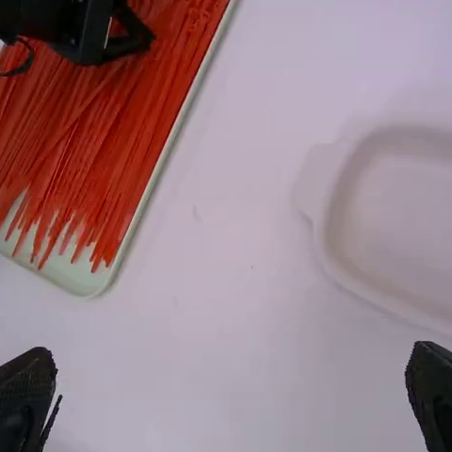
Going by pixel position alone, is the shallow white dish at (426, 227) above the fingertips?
yes
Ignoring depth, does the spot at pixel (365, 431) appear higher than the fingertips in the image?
no
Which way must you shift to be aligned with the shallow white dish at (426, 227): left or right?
right
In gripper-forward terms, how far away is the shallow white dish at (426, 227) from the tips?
0.198 m
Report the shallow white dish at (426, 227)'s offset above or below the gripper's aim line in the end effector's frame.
down by 0.055 m
